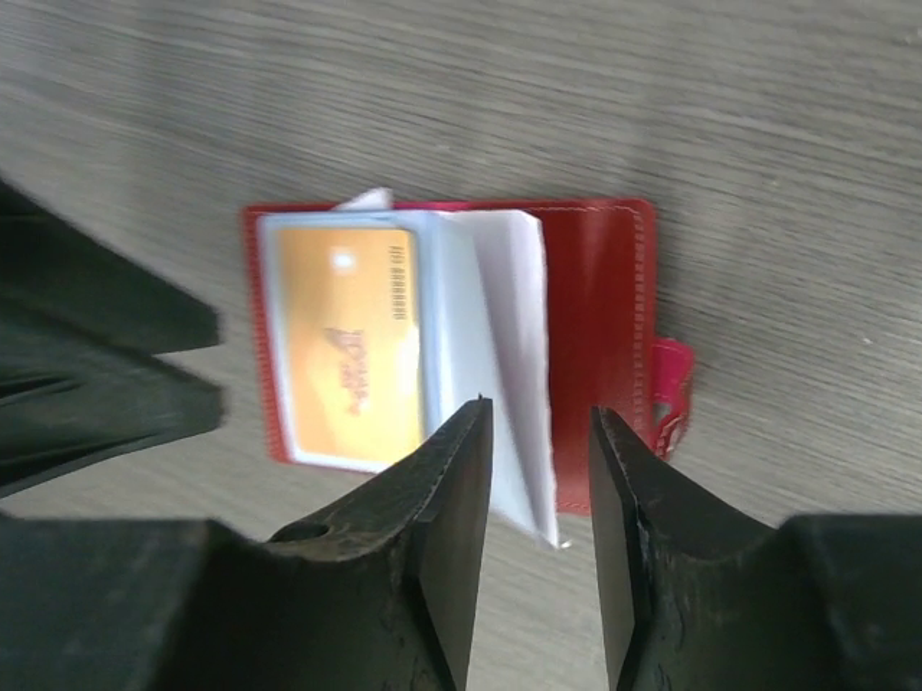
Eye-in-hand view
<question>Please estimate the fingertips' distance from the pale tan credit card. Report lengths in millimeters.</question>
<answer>Around 100 mm</answer>
